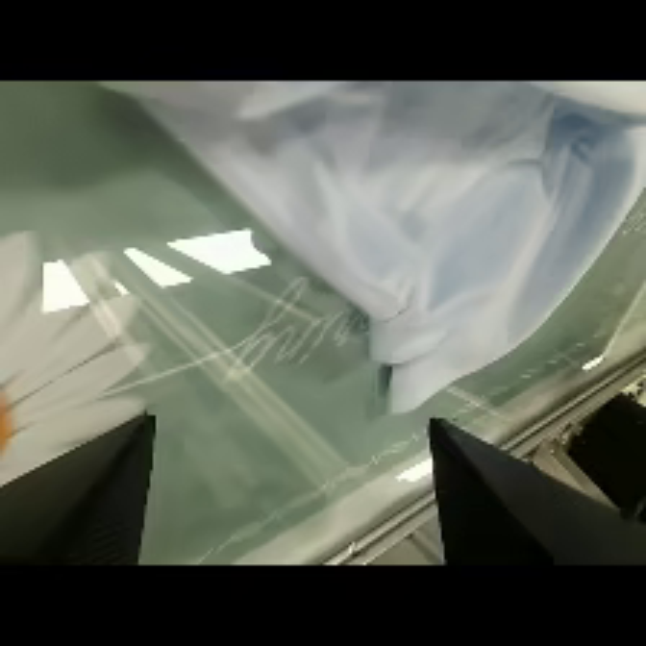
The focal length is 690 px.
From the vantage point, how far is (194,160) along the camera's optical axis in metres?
0.188

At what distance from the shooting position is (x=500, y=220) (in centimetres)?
32.6

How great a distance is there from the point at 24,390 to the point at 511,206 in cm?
23.4

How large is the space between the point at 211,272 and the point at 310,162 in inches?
1.84

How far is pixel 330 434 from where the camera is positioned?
32.5cm

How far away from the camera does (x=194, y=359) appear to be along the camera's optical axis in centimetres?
23.1

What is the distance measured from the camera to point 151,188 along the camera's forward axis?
7.22 inches

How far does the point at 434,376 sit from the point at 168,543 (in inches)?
6.50

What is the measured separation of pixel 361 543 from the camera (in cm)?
42.9

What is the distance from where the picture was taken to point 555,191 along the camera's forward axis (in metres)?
0.348

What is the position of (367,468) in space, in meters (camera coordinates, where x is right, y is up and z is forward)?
(0.036, -0.073, 0.376)

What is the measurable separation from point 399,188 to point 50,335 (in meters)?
0.139

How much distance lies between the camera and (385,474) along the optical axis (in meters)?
0.397

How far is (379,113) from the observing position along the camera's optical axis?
0.229 m

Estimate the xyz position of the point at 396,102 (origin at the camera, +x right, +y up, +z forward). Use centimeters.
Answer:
(3.2, 7.8, 23.2)

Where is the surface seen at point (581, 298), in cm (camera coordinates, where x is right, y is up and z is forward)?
(18.8, 2.4, 46.6)

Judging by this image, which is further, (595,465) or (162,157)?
(595,465)

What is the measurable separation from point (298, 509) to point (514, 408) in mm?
217

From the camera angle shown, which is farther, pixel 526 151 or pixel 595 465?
pixel 595 465

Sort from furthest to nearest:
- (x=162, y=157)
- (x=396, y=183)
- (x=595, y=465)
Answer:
(x=595, y=465) → (x=396, y=183) → (x=162, y=157)

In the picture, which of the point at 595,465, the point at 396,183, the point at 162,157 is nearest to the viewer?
the point at 162,157

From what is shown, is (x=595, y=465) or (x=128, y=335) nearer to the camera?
(x=128, y=335)

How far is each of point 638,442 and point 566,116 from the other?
35.5cm
